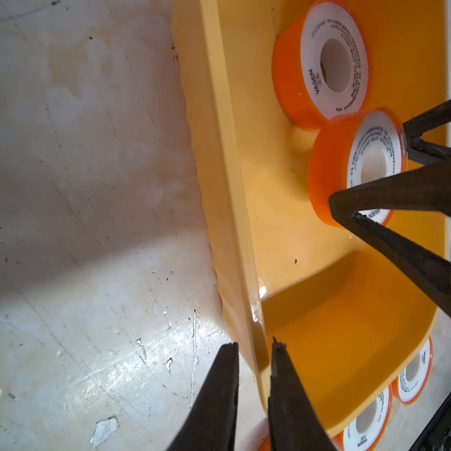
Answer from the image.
how much further forward from fingertips to the orange-rimmed spool near column 410, row 382
9.7 cm.
Across and up/down, how far is the orange spool near column 312, row 72 from where the TCP is pointing?
Right 3.8 cm, up 9.2 cm.
How much more forward travel do the fingers need to be level with the orange spool near column 312, row 72?
10.8 cm.
I need to center on the orange-rimmed spool near column 410, row 382. Shift left or right?
Right.
